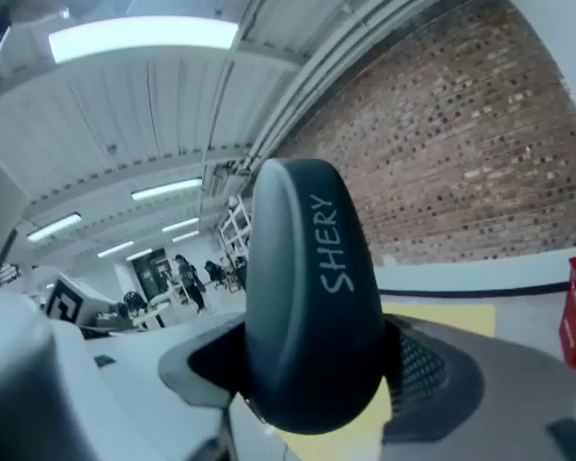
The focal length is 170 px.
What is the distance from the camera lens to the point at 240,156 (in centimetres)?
302.6

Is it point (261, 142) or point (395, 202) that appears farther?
point (261, 142)

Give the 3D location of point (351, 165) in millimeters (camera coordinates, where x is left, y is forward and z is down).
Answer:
(-685, 1778, -725)

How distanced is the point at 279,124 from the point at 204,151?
4.320 ft

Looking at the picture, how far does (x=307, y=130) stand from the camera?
213.7cm

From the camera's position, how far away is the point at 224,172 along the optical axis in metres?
3.39

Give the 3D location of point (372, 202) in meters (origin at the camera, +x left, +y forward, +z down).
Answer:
(-0.892, 1.714, -0.300)

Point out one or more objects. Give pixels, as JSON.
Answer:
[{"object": "case", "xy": [311, 286]}]

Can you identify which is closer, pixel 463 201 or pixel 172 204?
pixel 463 201

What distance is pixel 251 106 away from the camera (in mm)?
2111

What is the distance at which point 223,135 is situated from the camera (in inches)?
100.36

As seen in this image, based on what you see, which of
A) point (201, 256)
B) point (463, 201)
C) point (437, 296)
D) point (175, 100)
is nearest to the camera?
point (463, 201)

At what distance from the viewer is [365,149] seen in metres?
1.57

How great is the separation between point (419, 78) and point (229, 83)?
1898 millimetres

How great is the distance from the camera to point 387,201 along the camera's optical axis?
1565 mm

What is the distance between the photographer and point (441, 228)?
1.18m

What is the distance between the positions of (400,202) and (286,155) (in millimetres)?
1881

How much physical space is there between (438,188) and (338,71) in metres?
1.54
